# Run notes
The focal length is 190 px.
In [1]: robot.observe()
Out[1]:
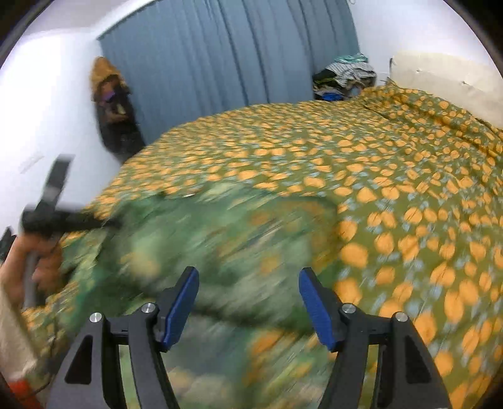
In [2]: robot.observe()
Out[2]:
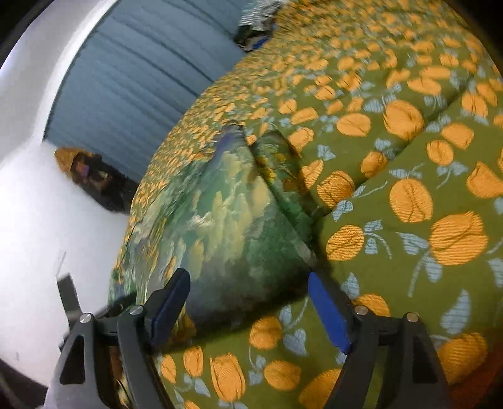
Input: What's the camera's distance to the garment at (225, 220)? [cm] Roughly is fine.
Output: I'd estimate 15 cm.
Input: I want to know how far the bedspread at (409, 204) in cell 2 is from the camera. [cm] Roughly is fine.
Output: 9 cm or so.
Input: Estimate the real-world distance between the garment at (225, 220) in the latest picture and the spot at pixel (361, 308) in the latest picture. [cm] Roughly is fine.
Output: About 11 cm.
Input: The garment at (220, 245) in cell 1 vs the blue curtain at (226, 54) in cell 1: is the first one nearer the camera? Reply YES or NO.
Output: YES
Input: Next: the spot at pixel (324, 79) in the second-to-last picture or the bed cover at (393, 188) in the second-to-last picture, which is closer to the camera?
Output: I'd say the bed cover at (393, 188) in the second-to-last picture.
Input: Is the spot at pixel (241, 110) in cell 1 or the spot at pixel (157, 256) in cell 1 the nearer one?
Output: The spot at pixel (157, 256) in cell 1 is in front.
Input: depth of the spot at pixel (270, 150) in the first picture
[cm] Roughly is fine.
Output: Roughly 61 cm from the viewpoint.
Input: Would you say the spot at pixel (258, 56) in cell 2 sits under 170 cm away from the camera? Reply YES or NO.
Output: YES
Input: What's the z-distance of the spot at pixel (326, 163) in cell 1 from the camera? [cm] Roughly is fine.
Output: About 48 cm from the camera.
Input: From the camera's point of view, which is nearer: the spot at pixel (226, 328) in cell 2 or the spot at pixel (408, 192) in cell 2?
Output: The spot at pixel (408, 192) in cell 2 is nearer the lens.
